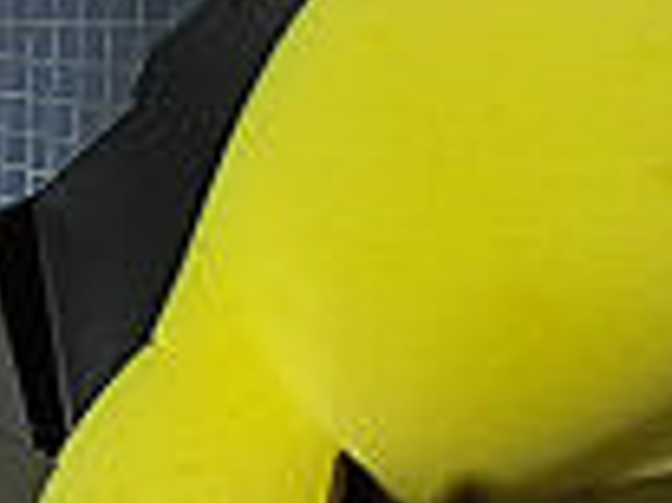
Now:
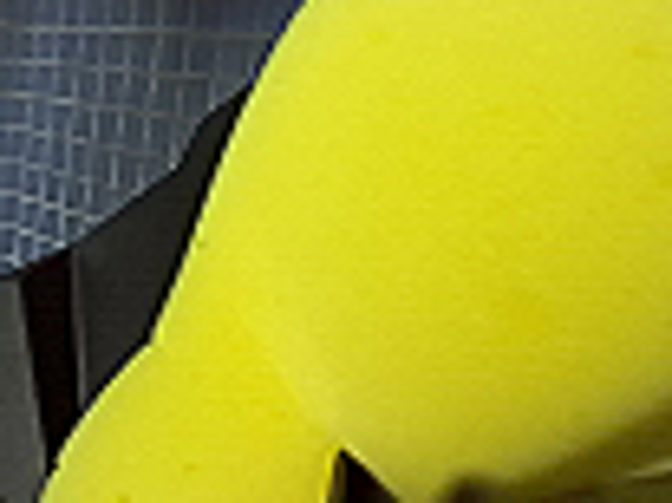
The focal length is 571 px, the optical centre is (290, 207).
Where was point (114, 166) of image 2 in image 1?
[76, 122]
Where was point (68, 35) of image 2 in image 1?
out of view
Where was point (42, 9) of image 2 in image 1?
out of view
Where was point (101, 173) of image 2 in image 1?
[63, 130]
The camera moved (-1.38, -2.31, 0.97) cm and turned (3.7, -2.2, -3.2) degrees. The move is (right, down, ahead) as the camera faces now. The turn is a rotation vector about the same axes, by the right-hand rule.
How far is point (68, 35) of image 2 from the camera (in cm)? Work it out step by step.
Match in image 1: out of view, so can't triangulate
Depth: about 80.9 cm
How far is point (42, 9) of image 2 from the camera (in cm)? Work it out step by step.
Match in image 1: out of view, so can't triangulate
Depth: about 84.0 cm
